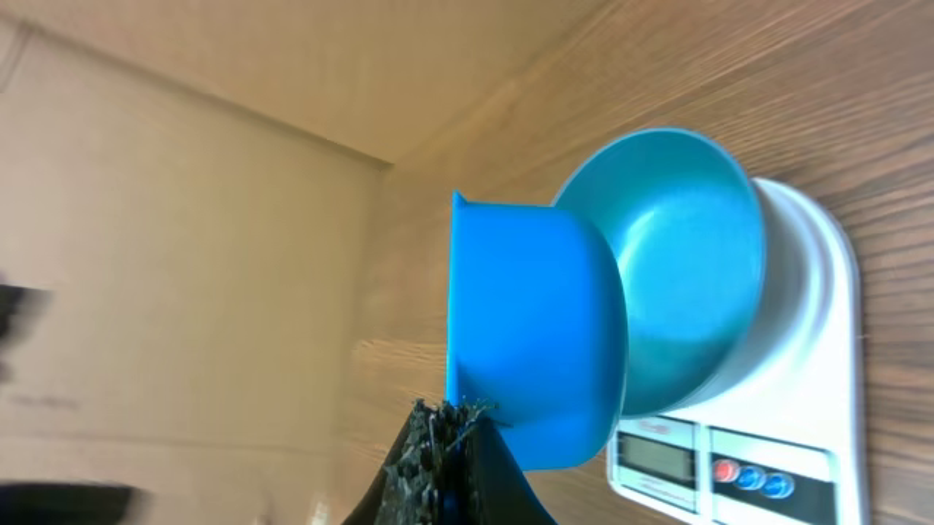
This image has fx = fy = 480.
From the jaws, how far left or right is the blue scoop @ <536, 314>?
Right by 1.6 centimeters
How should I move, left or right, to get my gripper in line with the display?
Right
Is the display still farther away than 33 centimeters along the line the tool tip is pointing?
No
